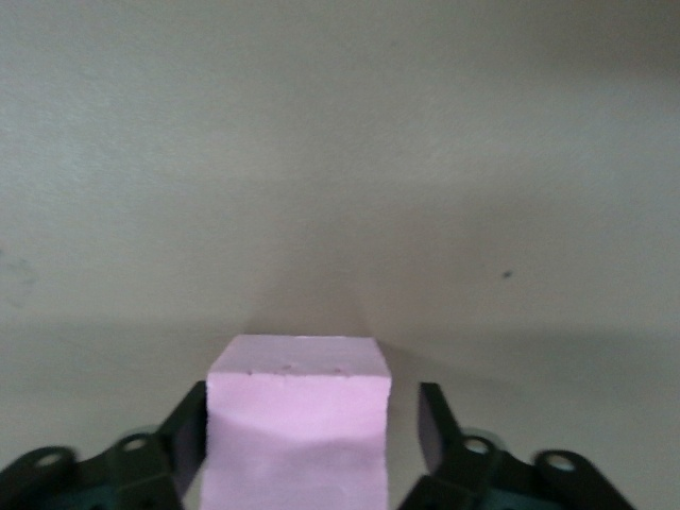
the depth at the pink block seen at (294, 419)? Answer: 0.136 metres
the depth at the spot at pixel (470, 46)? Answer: 0.189 metres
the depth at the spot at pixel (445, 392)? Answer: 0.194 metres
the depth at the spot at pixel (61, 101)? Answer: 0.185 metres
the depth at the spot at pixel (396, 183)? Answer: 0.190 metres
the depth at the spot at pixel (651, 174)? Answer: 0.194 metres
